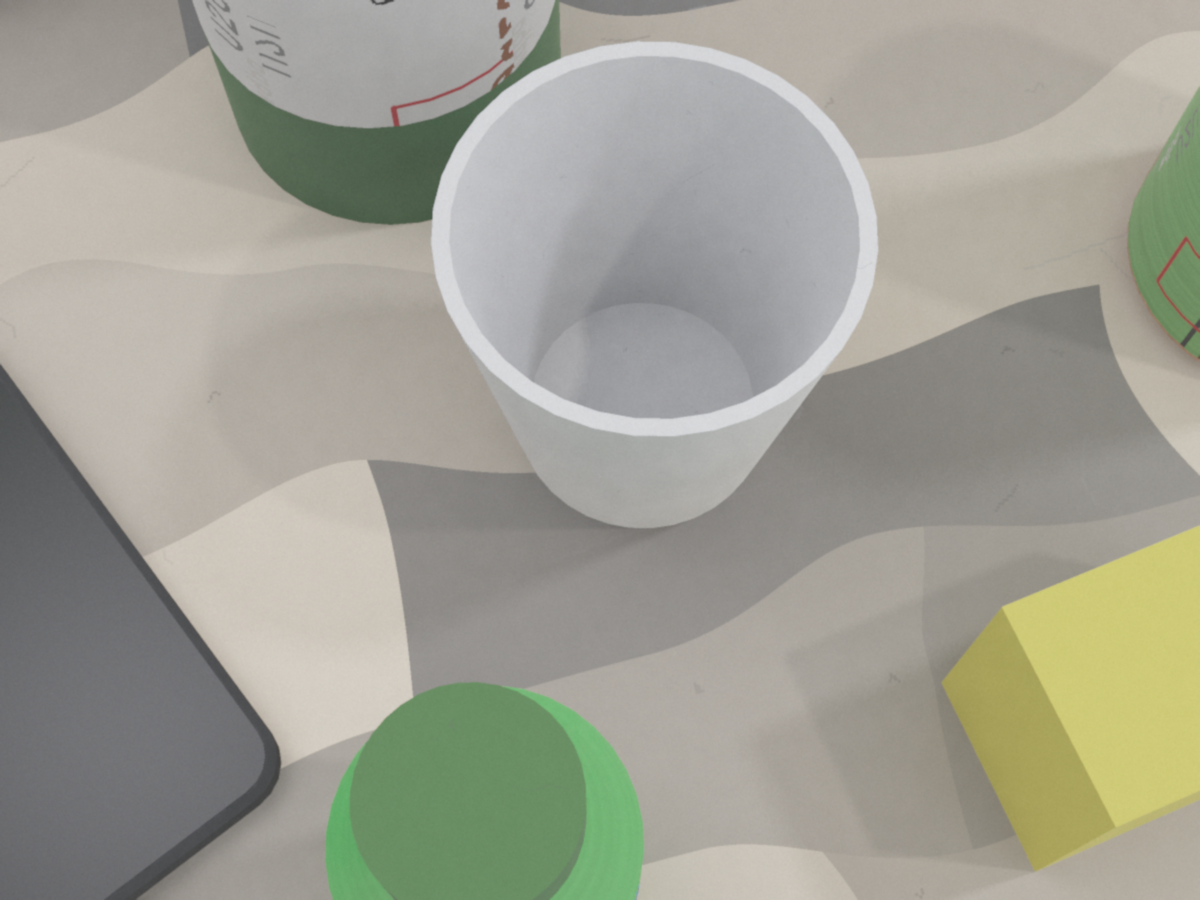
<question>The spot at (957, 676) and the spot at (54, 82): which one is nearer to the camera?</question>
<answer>The spot at (957, 676) is closer.</answer>
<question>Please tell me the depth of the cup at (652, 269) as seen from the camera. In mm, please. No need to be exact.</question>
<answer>That's 357 millimeters.</answer>
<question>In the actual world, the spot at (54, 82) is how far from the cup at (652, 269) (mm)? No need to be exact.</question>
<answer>They're about 149 millimeters apart.</answer>
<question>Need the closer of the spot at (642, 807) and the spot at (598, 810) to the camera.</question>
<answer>The closer one is the spot at (598, 810).</answer>
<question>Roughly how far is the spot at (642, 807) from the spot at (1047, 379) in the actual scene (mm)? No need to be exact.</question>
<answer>Straight line: 127 millimeters.</answer>
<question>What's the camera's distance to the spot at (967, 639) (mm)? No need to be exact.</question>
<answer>Around 345 millimeters.</answer>
